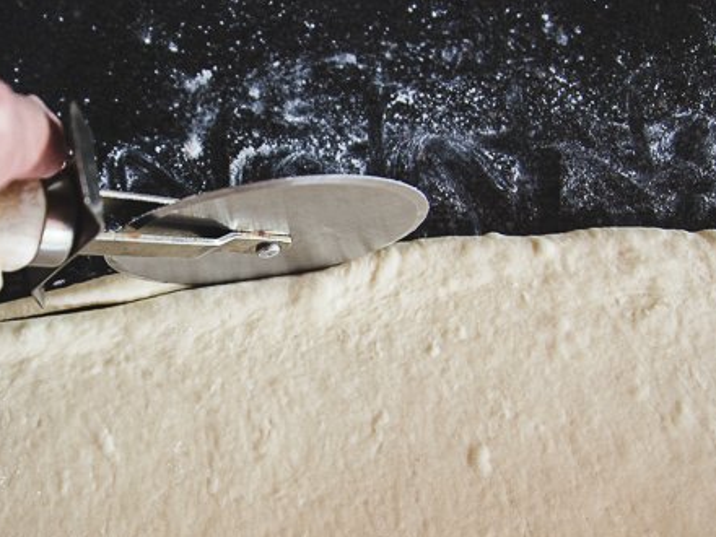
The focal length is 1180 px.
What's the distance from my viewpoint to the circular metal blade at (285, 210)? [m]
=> 0.349 meters
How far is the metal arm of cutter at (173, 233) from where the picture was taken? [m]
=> 0.350 meters
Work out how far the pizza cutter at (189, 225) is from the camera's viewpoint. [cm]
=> 34.9 centimeters
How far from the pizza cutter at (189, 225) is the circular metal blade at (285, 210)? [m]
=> 0.029 meters
